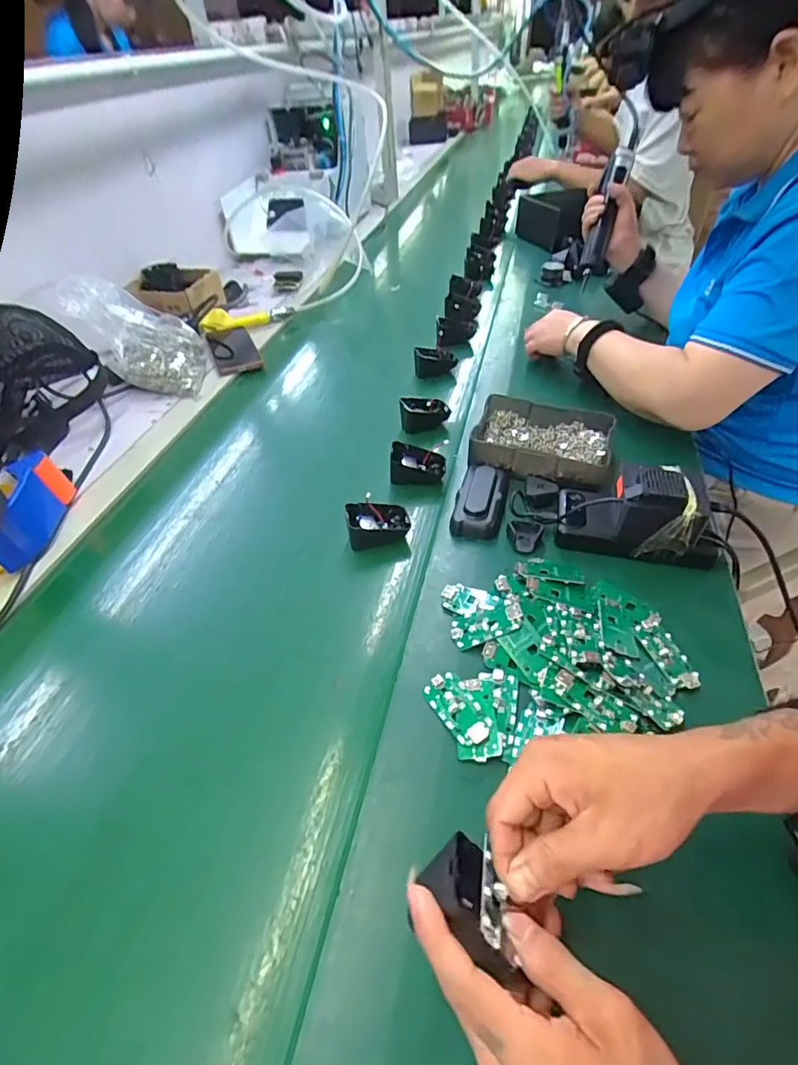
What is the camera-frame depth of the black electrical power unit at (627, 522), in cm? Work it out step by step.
Edges: (555, 532), (719, 551)
Physical size across the line of sight ≈ 16.5 cm
Size in pixels = sqrt((719 - 555)^2 + (551 - 532)^2) = 165 px
Focal length ≈ 520 px
Distance from the camera = focal length * physical size / size in pixels = 520 * 16.5 / 165 = 52.0 cm
